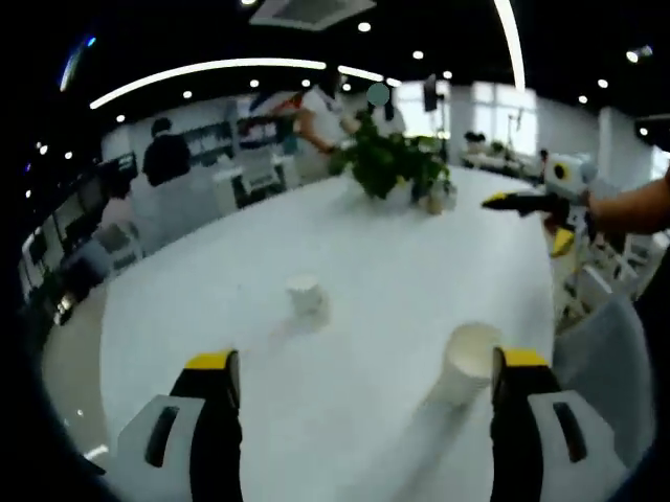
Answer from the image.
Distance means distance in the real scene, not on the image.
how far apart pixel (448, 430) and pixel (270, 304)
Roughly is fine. About 371 millimetres
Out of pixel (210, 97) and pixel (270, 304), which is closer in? Pixel (270, 304)
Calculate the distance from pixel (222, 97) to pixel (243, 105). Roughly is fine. About 574 millimetres
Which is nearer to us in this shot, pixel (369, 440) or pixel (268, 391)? Pixel (369, 440)
